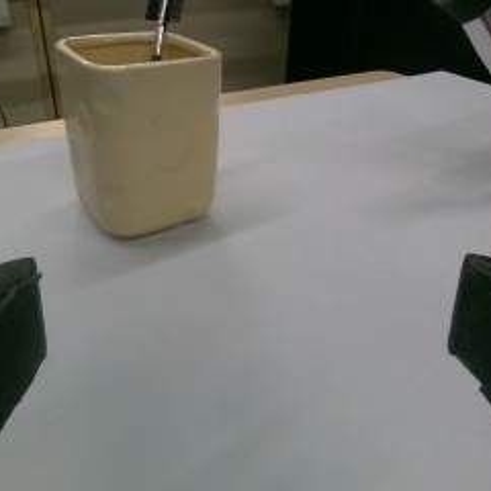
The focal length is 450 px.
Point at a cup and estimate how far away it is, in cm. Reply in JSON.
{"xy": [138, 101], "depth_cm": 23.3}
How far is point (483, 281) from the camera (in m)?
0.076
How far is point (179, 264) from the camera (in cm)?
26.8
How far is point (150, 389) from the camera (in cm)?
19.6
